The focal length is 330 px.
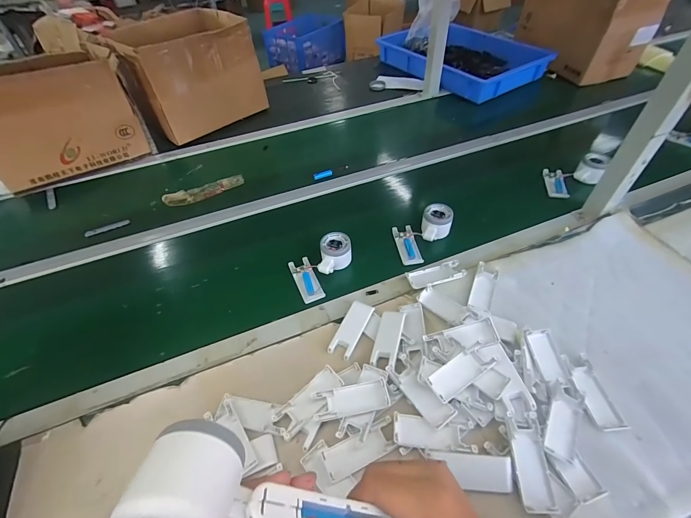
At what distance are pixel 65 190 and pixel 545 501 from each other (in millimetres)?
1171

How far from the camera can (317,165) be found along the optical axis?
101.4 centimetres

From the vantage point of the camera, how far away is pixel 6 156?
0.763 m

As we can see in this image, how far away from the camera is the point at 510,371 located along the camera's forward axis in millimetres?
459

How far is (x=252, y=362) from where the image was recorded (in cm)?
53.0

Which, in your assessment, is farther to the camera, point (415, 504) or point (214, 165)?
point (214, 165)

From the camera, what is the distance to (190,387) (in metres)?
0.502

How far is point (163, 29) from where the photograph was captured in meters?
0.987

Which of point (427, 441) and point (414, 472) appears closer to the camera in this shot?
point (414, 472)

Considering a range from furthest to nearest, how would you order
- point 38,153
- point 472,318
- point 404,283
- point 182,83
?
point 182,83 → point 38,153 → point 404,283 → point 472,318

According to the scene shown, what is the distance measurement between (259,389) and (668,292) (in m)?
0.726

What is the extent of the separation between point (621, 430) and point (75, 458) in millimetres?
730

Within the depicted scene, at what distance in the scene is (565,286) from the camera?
1.939 feet

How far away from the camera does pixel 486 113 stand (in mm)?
1094

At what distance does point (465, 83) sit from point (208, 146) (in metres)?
0.840

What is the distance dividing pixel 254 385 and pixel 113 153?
78.2cm

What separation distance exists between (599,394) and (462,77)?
3.180ft

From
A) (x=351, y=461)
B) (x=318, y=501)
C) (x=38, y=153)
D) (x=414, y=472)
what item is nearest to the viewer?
(x=318, y=501)

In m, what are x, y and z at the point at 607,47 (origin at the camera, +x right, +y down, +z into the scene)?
(0.835, -0.673, 1.040)

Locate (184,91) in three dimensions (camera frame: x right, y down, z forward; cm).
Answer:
(-45.6, -47.5, 92.7)

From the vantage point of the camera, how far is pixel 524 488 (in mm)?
387

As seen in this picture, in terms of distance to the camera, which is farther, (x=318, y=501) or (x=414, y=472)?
(x=414, y=472)

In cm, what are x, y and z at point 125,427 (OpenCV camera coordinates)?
(-31.0, 23.8, 46.0)
